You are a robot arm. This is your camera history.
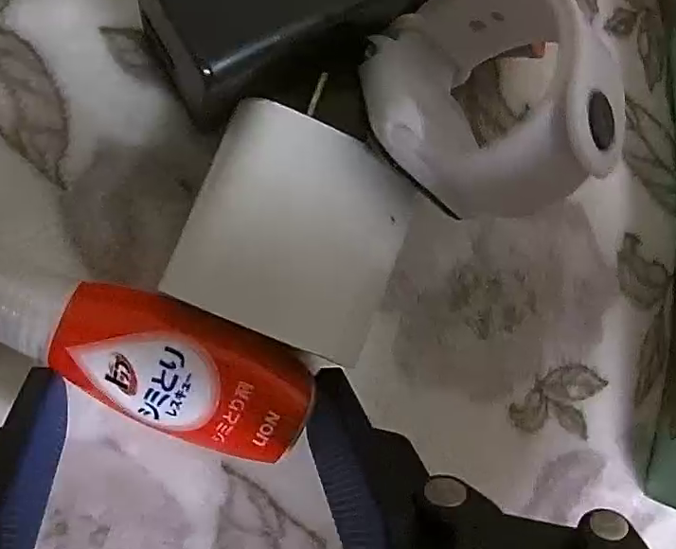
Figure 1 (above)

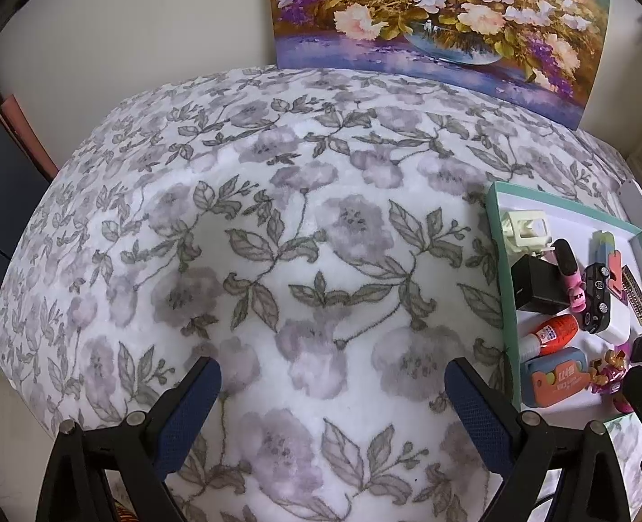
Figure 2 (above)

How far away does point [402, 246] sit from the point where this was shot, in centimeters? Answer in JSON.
{"estimate_cm": 23.2}
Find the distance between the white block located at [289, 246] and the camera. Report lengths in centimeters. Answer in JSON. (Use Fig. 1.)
{"estimate_cm": 10.7}
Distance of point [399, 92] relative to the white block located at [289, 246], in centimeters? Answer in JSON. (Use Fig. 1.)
{"estimate_cm": 3.5}
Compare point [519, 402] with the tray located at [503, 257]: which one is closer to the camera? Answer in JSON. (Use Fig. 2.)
{"estimate": "point [519, 402]"}
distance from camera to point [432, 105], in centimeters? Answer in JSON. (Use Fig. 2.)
{"estimate_cm": 33.6}
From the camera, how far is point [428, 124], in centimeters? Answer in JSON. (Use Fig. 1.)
{"estimate_cm": 9.9}
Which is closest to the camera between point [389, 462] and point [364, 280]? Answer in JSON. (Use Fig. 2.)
{"estimate": "point [389, 462]"}
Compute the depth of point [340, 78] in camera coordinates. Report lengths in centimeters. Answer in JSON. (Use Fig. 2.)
{"estimate_cm": 38.9}
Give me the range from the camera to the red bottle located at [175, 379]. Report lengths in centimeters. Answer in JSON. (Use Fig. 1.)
{"estimate_cm": 10.4}
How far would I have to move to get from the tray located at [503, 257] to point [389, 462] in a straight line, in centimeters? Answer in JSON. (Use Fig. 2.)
{"estimate_cm": 18.2}
